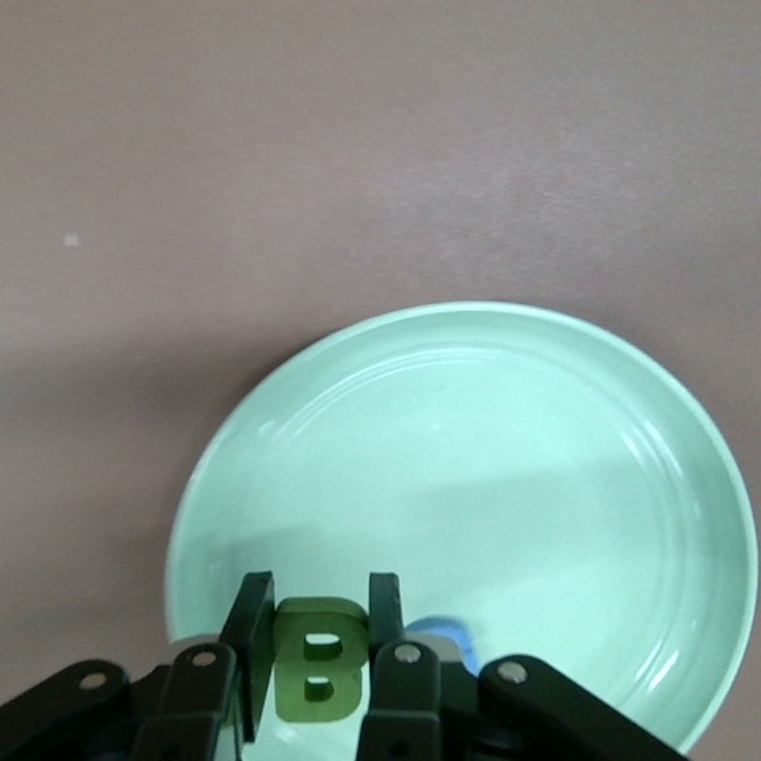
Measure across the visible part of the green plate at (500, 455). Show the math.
Actual size ≈ 18.1 cm
Opposite edges: (213, 441), (754, 561)
Apparent size = √((754 - 213)² + (561 - 441)²) = 554 px
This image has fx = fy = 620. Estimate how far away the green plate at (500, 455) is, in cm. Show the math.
Depth = focal length × actual size / apparent size = 620 × 18.1 / 554 = 20.3 cm
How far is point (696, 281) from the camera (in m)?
0.21
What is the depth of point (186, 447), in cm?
21.8
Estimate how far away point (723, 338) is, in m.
0.22
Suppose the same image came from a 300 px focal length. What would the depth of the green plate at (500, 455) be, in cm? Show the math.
Depth = focal length × actual size / apparent size = 300 × 18.1 / 554 = 9.8 cm
